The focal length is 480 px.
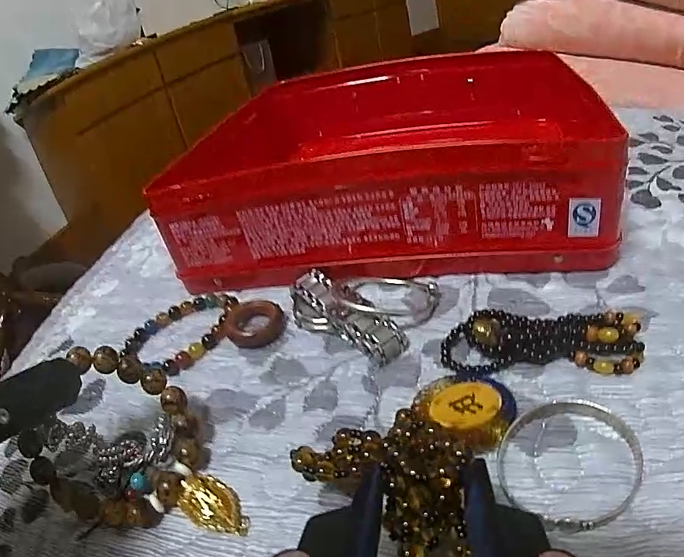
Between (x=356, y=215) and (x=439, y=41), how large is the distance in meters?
4.00

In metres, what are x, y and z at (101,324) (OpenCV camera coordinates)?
(-0.158, 0.023, 0.283)

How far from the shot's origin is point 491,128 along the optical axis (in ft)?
1.27

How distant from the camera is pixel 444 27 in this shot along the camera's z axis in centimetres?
364.4

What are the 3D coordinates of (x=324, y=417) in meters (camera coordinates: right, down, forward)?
(-0.007, 0.053, 0.179)

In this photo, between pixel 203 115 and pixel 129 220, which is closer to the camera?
pixel 129 220

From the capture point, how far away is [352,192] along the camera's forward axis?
21.6cm

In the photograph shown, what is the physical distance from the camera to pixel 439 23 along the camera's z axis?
3656 mm

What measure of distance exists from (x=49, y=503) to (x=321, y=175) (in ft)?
0.65

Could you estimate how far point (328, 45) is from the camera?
7.221 ft

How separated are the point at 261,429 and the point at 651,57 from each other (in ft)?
3.15

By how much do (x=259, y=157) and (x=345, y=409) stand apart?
0.26 metres

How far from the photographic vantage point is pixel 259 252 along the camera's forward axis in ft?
0.81

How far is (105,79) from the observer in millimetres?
1359

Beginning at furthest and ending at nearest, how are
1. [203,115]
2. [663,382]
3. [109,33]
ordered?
[203,115] > [109,33] > [663,382]

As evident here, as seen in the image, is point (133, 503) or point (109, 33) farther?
point (109, 33)

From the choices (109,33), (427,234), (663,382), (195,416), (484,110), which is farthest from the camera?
(109,33)

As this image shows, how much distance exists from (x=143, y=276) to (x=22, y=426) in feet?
0.63

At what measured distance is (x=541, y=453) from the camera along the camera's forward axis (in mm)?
142

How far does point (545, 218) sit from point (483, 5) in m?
3.94

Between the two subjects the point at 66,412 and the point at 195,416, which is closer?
the point at 195,416

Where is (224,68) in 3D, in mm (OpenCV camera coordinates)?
(-487, -837, 1731)

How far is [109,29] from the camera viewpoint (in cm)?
139.9
